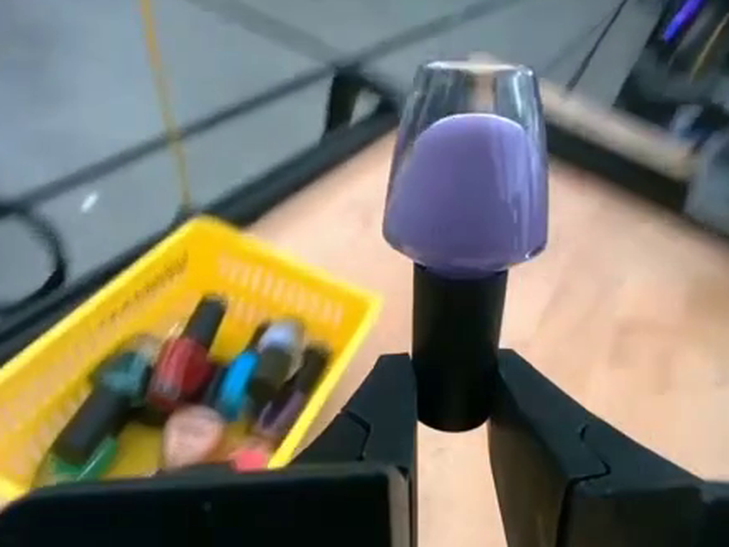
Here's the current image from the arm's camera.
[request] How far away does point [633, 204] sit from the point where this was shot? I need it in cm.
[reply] around 50.1 centimetres
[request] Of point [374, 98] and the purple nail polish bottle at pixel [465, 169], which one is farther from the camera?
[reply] point [374, 98]
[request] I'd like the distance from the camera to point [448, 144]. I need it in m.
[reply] around 0.080 metres
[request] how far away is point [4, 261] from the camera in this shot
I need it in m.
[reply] around 1.352 metres
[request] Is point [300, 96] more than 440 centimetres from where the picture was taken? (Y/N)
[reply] N
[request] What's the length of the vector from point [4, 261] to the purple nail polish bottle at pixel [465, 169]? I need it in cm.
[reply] around 154.9 centimetres
